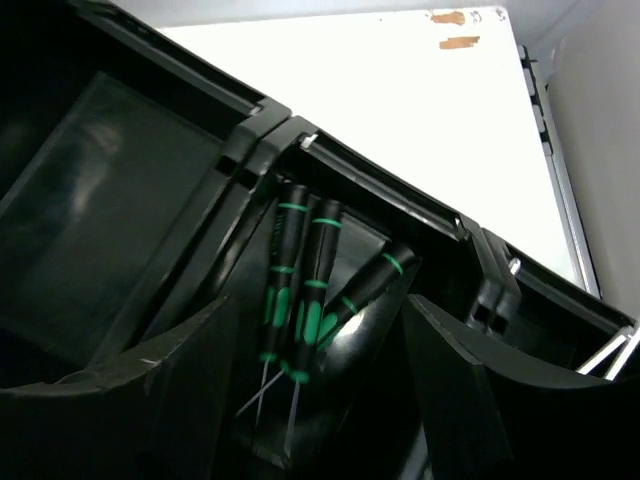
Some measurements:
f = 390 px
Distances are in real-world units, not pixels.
- How much distance lies between the spot at (x=126, y=387) and the spot at (x=187, y=54), point to point? A rough figure will do.
- Straight line: 18 centimeters.
- how far is it the spot at (x=175, y=243) to the spot at (x=69, y=238)
A rough figure will do.
- Approximately 11 centimeters.
- Is the spot at (x=339, y=106) nearer to the camera than the spot at (x=187, y=54), or the other way round?
- The spot at (x=187, y=54) is nearer the lens.
- What's the distance from my viewpoint to the spot at (x=126, y=387)? A rough figure will do.
- It's 7 centimeters away.
- Is the camera closer to the spot at (x=498, y=214) than to the spot at (x=69, y=238)? Reply YES or NO.
- NO
- How far is the spot at (x=90, y=15) from where the picture was taken? A rough figure will do.
- Close to 18 centimeters.
